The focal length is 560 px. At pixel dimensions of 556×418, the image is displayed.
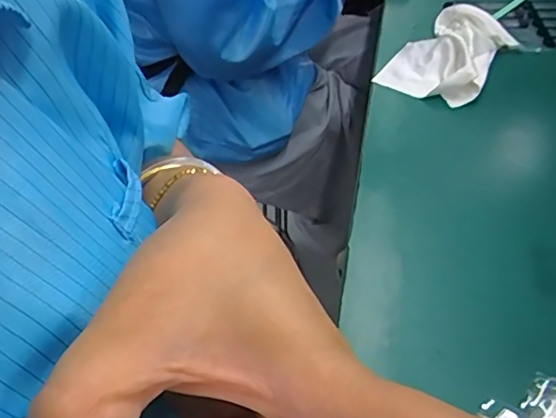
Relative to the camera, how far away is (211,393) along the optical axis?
0.127 m

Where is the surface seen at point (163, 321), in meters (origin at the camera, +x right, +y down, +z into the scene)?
(-0.027, 0.027, 0.128)

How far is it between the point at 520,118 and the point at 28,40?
50.7cm

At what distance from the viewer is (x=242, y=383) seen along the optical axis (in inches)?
4.88

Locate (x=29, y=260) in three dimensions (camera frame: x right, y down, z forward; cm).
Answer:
(-6.5, 1.4, 14.0)

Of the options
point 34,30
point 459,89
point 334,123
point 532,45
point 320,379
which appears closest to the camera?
point 320,379

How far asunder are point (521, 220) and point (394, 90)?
182mm

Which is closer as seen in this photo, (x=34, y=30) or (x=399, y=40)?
(x=34, y=30)

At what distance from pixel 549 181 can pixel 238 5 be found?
35.0 centimetres

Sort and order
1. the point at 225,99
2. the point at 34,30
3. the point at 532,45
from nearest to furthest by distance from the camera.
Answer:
the point at 34,30, the point at 532,45, the point at 225,99

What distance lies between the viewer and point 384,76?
0.551 metres

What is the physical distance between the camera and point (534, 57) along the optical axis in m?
0.575

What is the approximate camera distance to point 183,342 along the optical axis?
0.417ft

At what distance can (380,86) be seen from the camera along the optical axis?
542 millimetres

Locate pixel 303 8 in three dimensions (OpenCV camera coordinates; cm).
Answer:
(2.8, -23.7, 67.5)

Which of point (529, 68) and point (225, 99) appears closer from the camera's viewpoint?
point (529, 68)

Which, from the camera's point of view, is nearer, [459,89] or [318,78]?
[459,89]

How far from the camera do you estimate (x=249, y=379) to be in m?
0.124

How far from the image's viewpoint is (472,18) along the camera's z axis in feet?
1.890

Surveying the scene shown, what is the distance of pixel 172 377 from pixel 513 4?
0.626 m

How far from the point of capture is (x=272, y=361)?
4.97 inches

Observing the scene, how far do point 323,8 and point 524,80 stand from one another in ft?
0.816

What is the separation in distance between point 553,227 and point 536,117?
0.344 ft
